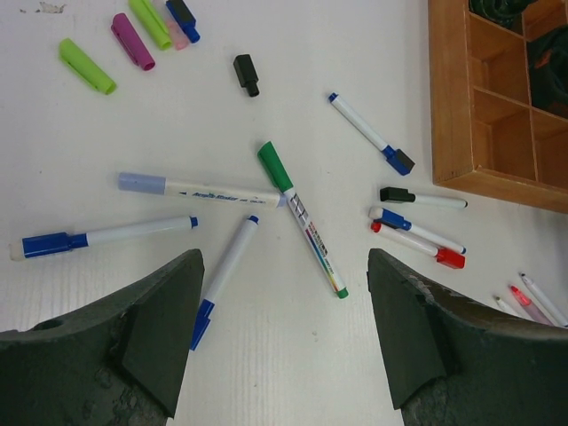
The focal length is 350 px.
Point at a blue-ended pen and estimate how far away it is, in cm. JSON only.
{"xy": [54, 243], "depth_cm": 20.8}
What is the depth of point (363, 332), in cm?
29.0
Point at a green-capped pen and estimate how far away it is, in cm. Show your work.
Pixel: (269, 159)
Opposite edges: (262, 145), (342, 298)
Span in pixels = √((342 - 262)² + (298 - 145)²) = 173 px
True span ≈ 13.8 cm
Depth = focal length × true span / span in pixels = 350 × 13.8 / 173 = 27.9 cm
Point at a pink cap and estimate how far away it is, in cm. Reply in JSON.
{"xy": [121, 27], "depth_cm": 25.0}
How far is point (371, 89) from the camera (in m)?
0.342
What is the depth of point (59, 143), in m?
0.229
